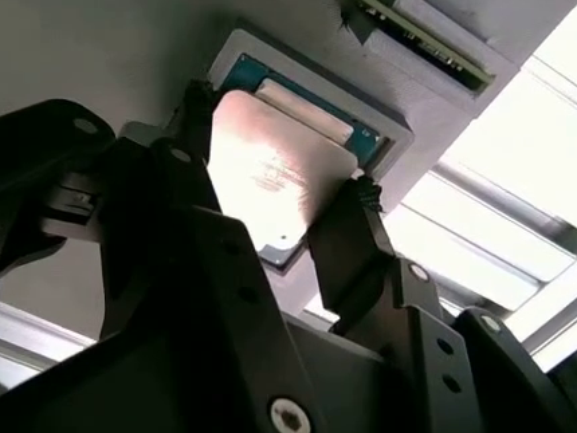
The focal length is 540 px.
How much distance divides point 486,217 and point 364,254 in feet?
0.249

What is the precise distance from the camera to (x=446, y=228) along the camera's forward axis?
0.192 meters

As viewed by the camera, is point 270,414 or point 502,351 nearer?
point 270,414

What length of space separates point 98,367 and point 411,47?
0.099 meters

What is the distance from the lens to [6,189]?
8.0cm

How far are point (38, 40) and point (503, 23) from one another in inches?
4.95

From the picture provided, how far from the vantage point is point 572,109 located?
16.9 cm

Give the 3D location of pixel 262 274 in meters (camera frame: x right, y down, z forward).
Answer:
(-0.004, 0.009, 0.085)

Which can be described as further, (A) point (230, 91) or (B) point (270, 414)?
(A) point (230, 91)

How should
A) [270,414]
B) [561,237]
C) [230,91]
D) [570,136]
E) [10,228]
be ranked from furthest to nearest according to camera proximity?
1. [561,237]
2. [570,136]
3. [230,91]
4. [10,228]
5. [270,414]

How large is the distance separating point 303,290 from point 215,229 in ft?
0.350

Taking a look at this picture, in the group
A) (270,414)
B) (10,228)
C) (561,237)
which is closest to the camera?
(270,414)

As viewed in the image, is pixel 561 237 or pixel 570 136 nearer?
pixel 570 136

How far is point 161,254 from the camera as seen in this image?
0.291 ft

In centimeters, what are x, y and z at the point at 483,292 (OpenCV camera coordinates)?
(7.3, 2.9, 21.0)

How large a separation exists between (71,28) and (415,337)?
0.116 m

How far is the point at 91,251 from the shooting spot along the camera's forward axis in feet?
0.587

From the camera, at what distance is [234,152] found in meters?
0.142

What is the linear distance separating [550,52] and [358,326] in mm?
100

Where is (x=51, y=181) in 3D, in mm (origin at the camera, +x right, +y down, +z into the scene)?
(-43, -6, 94)

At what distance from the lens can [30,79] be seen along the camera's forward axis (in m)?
0.144

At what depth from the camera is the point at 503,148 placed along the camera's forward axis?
0.174 m

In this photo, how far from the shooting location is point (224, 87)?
137 mm
